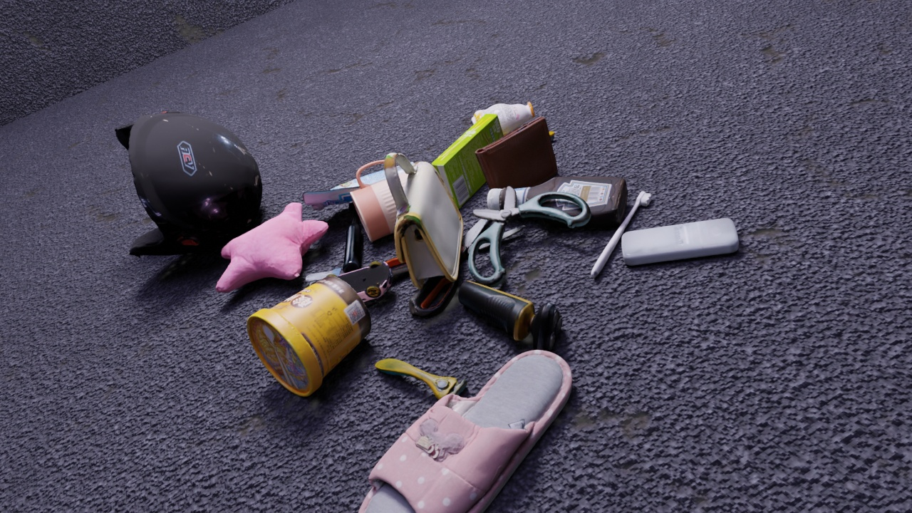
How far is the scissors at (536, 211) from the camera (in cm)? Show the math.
Edges: (469, 272), (583, 199)
Real span across the line of sight: about 18.1 cm
Span in the image = sqrt((583 - 469)^2 + (272 - 199)^2) = 135 px
Focal length: about 650 px
Depth = focal length * real span / span in the image = 650 * 18.1 / 135 = 87.1 cm
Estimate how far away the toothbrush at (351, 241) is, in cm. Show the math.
Edges: (353, 204), (345, 272)
Real span across the line of sight: about 11.0 cm
Span in the image = sqrt((353 - 345)^2 + (272 - 204)^2) = 68 px
Depth = focal length * real span / span in the image = 650 * 11.0 / 68 = 105.1 cm
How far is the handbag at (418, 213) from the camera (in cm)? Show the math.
Edges: (399, 153), (418, 289)
Real span across the line of sight: about 18.1 cm
Span in the image = sqrt((418 - 399)^2 + (289 - 153)^2) = 137 px
Depth = focal length * real span / span in the image = 650 * 18.1 / 137 = 85.9 cm
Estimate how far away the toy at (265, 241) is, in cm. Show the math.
Edges: (215, 289), (324, 221)
Real span across the line of sight: about 20.1 cm
Span in the image = sqrt((324 - 215)^2 + (289 - 221)^2) = 128 px
Depth = focal length * real span / span in the image = 650 * 20.1 / 128 = 102.1 cm
